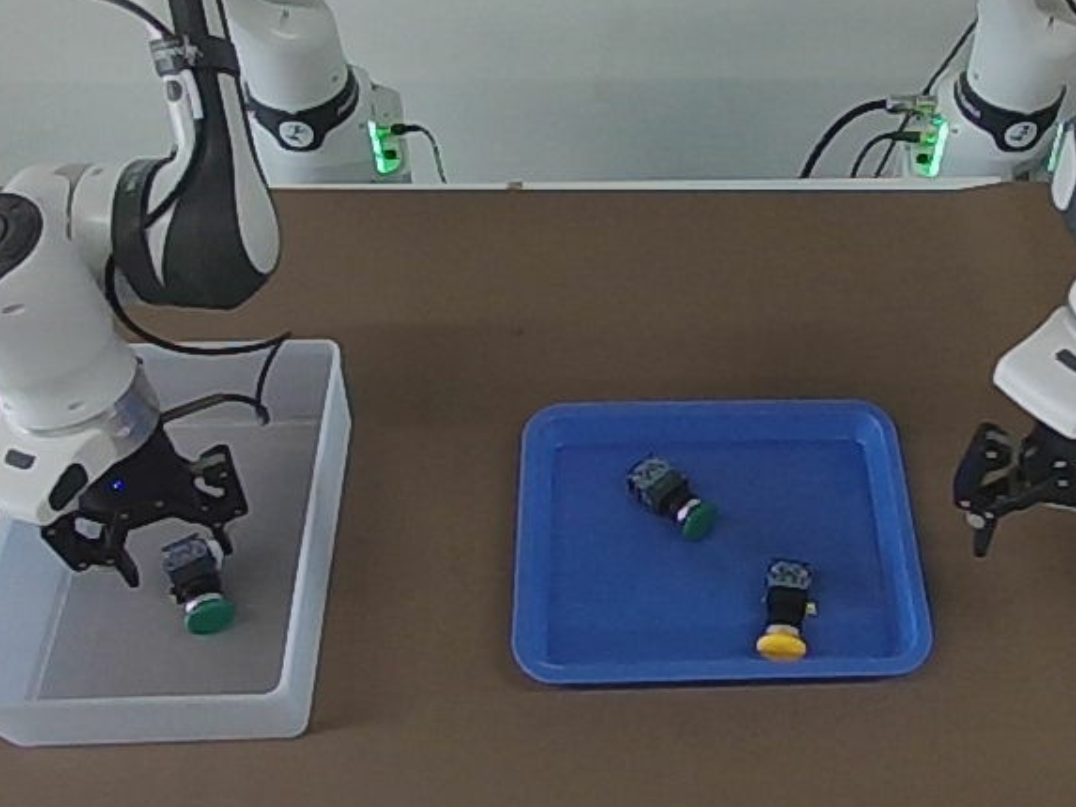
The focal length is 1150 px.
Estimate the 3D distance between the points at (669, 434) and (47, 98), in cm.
142.6
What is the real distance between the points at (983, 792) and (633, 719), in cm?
27.0
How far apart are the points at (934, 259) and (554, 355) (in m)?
0.41
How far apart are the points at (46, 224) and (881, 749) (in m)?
0.68
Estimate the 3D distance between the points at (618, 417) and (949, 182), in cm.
59.4
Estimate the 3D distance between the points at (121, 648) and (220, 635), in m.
0.08
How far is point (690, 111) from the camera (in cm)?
196.1
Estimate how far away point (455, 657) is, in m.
0.92
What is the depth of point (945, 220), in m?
1.23
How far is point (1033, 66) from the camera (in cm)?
124.2
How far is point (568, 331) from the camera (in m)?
1.13
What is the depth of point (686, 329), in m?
1.13
